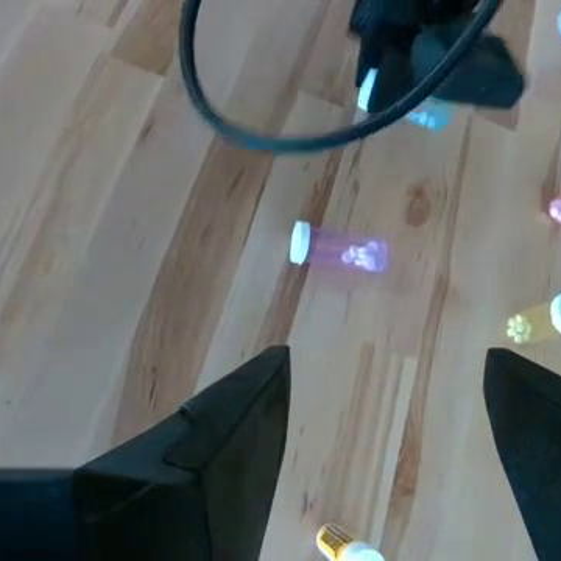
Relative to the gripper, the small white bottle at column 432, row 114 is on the right.
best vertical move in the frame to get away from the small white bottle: down
